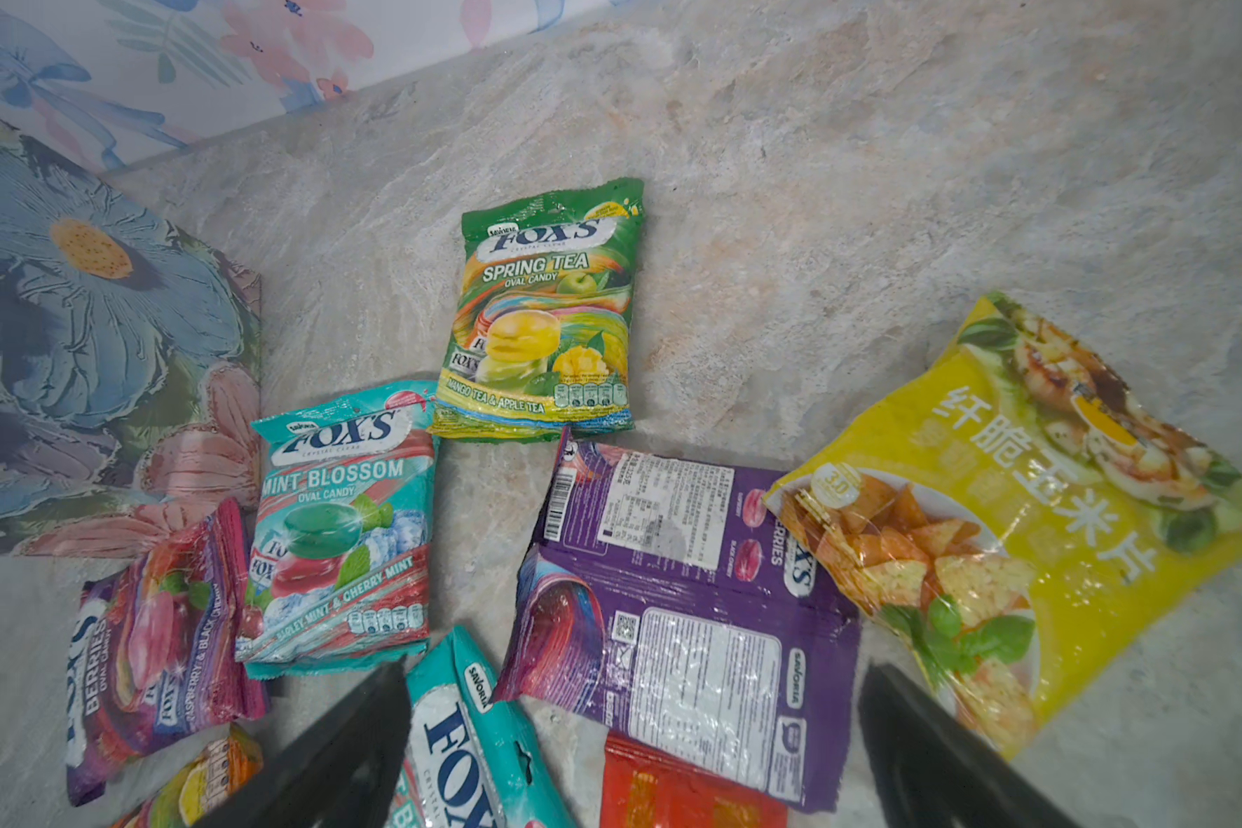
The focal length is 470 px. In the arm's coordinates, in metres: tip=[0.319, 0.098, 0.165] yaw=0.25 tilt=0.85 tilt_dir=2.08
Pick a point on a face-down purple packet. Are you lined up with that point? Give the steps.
Face-down purple packet: pixel (692, 605)
Where the gripper would land, going straight down: (714, 642)
Error right in the picture ≈ -0.009 m
Error up in the picture ≈ 0.015 m
Picture right, in the arm's axes = (cos(yaw), sin(yaw)) = (cos(0.25), sin(0.25)) = (0.969, 0.247)
Picture up, in the arm's axes = (-sin(yaw), cos(yaw)) = (-0.247, 0.969)
Move = error right × picture right + error up × picture up = -0.009 × (0.969, 0.247) + 0.015 × (-0.247, 0.969) = (-0.012, 0.012) m
New position = tip + move = (0.319, 0.098) + (-0.012, 0.012) = (0.307, 0.110) m
Length of the move = √((-0.012)² + 0.012²) = 0.017 m
Lined up (within 0.02 m)? 0.017 < 0.02, so yes
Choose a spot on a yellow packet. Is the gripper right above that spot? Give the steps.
Yellow packet: pixel (1020, 510)
Where the gripper would land, going straight down: (714, 642)
Error right in the picture ≈ 0.125 m
Error up in the picture ≈ 0.046 m
Picture right, in the arm's axes = (cos(yaw), sin(yaw)) = (cos(0.25), sin(0.25)) = (0.969, 0.247)
Picture up, in the arm's axes = (-sin(yaw), cos(yaw)) = (-0.247, 0.969)
Move = error right × picture right + error up × picture up = 0.125 × (0.969, 0.247) + 0.046 × (-0.247, 0.969) = (0.110, 0.075) m
New position = tip + move = (0.319, 0.098) + (0.110, 0.075) = (0.429, 0.173) m
Length of the move = √(0.110² + 0.075²) = 0.133 m
Lined up (within 0.02 m)? 0.133 ≥ 0.02, so no
